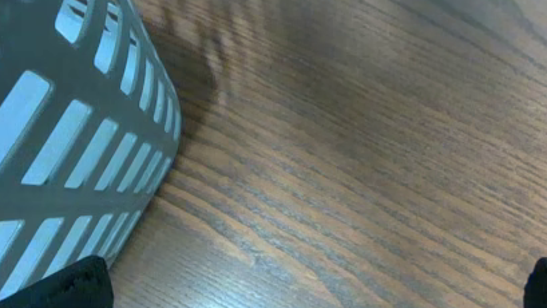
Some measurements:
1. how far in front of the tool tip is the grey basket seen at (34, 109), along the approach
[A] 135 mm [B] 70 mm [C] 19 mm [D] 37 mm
C
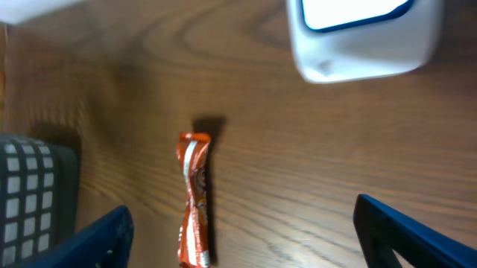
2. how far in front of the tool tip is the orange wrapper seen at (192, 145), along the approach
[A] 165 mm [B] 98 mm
A
